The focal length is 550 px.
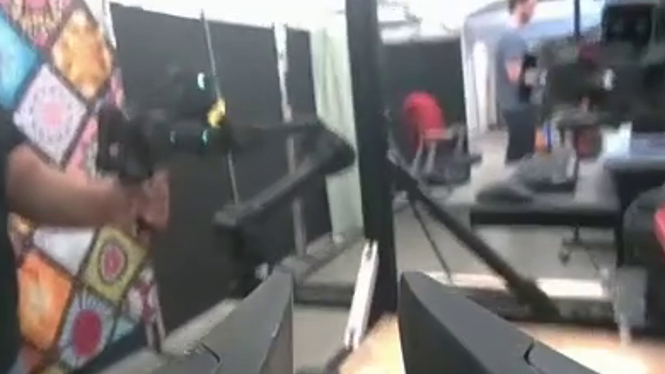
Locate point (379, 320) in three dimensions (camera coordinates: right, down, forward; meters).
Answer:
(0.066, 0.193, 0.807)

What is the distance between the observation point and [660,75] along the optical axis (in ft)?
1.616

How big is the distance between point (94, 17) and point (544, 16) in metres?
3.308

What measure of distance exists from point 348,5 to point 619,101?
381mm

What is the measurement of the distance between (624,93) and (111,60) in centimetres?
240.5

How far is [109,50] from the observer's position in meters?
2.481

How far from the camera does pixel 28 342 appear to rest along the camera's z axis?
2.038 m

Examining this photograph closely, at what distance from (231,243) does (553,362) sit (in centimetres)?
86.8

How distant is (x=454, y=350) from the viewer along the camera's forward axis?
3.10 inches

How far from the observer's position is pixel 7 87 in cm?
198.5

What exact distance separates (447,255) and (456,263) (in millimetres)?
19

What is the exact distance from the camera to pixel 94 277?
233.2 centimetres

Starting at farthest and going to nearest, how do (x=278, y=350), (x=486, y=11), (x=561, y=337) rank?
(x=486, y=11) > (x=561, y=337) > (x=278, y=350)

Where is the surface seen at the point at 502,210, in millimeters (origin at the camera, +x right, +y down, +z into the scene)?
(364, 52, 1225)

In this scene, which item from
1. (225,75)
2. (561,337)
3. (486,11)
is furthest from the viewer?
(486,11)

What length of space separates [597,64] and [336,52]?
327.3 centimetres

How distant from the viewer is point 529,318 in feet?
2.462

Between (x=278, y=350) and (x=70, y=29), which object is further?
(x=70, y=29)

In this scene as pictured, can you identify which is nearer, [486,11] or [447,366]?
[447,366]

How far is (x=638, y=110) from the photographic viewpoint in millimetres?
516

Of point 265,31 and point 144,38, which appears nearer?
point 144,38

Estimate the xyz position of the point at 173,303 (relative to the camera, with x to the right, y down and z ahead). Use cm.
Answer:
(-84.3, 61.1, 285.3)

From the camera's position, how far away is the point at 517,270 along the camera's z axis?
75.0 centimetres
